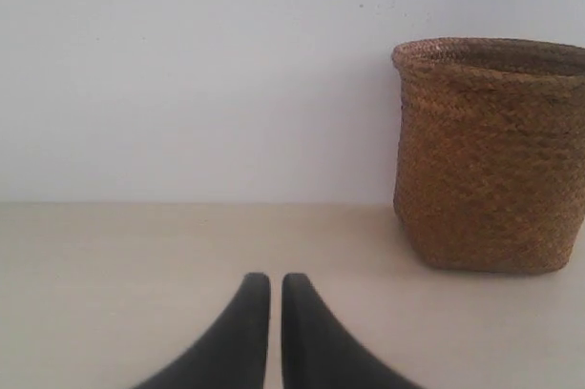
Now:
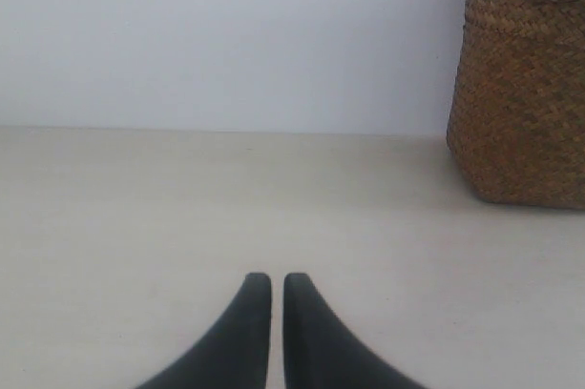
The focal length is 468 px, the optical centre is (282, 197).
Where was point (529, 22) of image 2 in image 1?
[456, 106]
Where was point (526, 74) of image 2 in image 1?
[458, 152]
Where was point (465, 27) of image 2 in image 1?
[402, 108]
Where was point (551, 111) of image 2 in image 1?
[482, 184]
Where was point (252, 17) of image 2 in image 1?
[206, 97]
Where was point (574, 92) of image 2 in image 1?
[501, 167]
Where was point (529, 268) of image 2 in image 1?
[476, 334]
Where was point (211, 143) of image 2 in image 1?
[167, 216]
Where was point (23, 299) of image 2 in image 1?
out of view
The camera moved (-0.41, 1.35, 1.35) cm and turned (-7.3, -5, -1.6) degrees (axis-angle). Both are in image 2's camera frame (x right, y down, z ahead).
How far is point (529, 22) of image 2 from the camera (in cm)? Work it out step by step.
In image 1: (456, 106)
Lens distortion: small
With the camera's turn undone = (456, 106) rotated by (7.3, 5, 1.6) degrees = (515, 43)
Parallax in y = 43 − 22 = 21 px
Pixels from centre = 43 − 197 = -154 px
Depth = (focal length × move down − pixels from centre × move ahead) / parallax = (468 × 1.35 − (-154) × 1.35) / 21 = (631.8 − (-207.9)) / 21 = 839.7 / 21 = 40.0 cm
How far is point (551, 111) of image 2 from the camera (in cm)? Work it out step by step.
In image 1: (482, 184)
Lens distortion: small
With the camera's turn undone = (482, 184) rotated by (7.3, 5, 1.6) degrees = (536, 128)
Parallax in y = 128 − 111 = 17 px
Pixels from centre = 128 − 197 = -69 px
Depth = (focal length × move down − pixels from centre × move ahead) / parallax = (468 × 1.35 − (-69) × 1.35) / 17 = (631.8 − (-93.15)) / 17 = 724.95 / 17 = 42.6 cm
